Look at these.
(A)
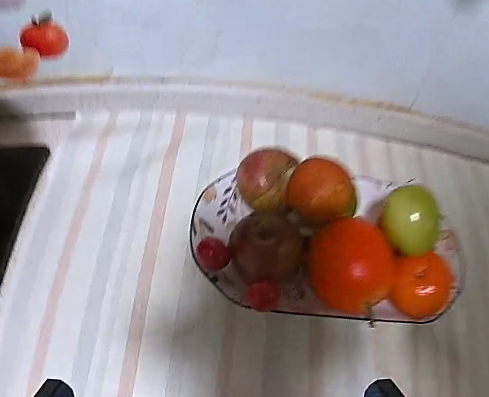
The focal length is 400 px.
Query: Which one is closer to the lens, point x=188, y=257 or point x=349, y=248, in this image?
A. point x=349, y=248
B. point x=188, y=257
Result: A
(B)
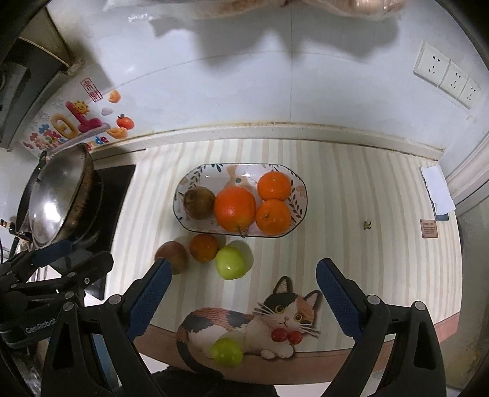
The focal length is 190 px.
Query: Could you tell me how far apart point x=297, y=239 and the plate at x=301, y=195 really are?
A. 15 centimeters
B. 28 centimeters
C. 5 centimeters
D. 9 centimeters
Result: D
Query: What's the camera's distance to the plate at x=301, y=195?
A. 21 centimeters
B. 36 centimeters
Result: B
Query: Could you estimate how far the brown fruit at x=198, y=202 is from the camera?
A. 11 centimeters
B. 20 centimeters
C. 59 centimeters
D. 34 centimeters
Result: D
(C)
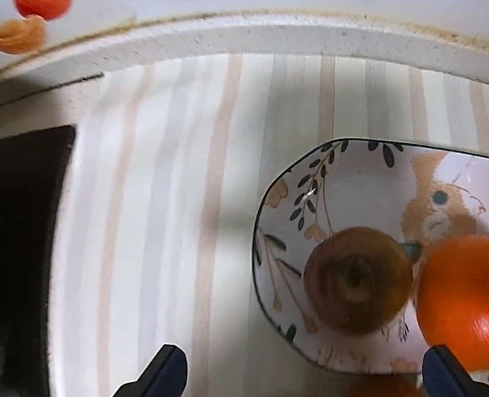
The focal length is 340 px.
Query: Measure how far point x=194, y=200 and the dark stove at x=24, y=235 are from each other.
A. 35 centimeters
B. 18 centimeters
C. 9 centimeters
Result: B
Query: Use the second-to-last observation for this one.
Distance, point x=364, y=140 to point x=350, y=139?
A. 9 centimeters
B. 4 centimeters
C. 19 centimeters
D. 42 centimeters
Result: B
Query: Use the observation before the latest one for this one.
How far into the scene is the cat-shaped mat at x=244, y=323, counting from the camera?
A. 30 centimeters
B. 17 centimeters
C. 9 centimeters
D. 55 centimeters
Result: A
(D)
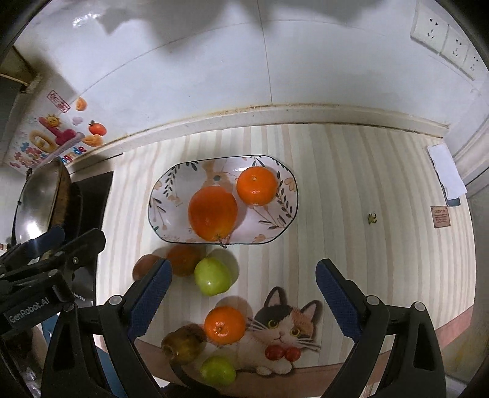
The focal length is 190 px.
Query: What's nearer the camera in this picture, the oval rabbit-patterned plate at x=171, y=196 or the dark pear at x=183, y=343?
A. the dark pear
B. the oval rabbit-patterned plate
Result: A
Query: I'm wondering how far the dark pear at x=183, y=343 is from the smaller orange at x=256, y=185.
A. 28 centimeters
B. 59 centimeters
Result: A
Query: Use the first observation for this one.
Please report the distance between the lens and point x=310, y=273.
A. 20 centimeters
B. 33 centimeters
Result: B
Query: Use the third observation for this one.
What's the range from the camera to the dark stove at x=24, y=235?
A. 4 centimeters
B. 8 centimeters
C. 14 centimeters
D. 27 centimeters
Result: D
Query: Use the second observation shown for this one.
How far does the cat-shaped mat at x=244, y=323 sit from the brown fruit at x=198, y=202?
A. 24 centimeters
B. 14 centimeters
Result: A
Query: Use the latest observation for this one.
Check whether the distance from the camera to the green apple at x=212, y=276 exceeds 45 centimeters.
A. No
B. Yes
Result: A
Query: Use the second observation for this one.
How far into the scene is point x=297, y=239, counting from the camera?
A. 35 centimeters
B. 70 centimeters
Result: A
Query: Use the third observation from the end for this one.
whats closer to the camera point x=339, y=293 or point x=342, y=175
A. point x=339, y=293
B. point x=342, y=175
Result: A
